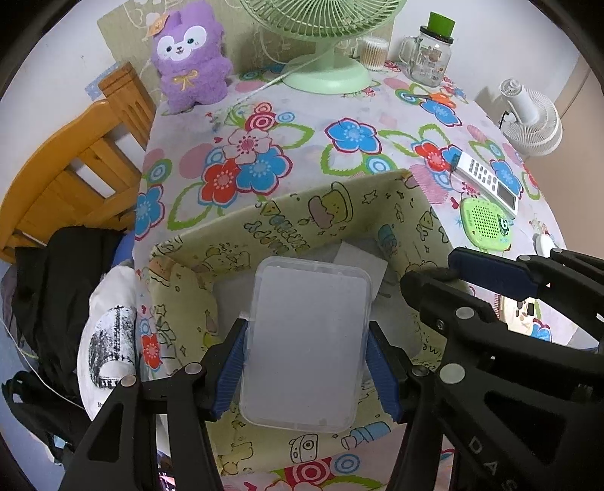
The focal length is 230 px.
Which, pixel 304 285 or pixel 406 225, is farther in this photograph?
pixel 406 225

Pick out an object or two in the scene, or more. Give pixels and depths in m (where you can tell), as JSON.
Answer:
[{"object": "clear plastic box", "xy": [305, 347]}, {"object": "open yellow-green cartoon-print storage bin", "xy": [271, 222], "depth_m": 0.151}]

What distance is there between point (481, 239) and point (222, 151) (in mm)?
361

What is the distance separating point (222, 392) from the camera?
0.07 meters

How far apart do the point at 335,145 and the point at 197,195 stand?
0.19m

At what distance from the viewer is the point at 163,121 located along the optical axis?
32.0 centimetres

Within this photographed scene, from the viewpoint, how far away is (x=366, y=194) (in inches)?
6.14

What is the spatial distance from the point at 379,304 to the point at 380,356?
12.7 centimetres

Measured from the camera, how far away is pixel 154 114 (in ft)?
1.10

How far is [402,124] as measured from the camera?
0.965 ft

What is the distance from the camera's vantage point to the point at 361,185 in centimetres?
14.8

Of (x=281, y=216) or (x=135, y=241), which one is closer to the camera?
(x=281, y=216)

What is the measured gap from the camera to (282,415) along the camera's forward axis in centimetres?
9.2

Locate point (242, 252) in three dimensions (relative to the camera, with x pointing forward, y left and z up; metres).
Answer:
(0.173, 0.047, 0.008)

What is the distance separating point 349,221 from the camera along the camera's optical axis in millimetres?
183

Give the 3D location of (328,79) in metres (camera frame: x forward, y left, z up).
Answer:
(0.309, -0.041, 0.320)
